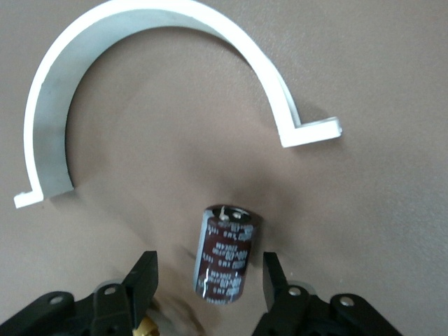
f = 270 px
- Jaw opening for the electrolytic capacitor at (225, 254)? Report lengths in meters.
= 0.027
- Which is the closer of the two, the electrolytic capacitor at (225, 254) or the white curved clip at (55, 112)?
= electrolytic capacitor
- If you measured the electrolytic capacitor at (225, 254) with a tape, what would you get along its longest side? Report lengths in meters.
= 0.052
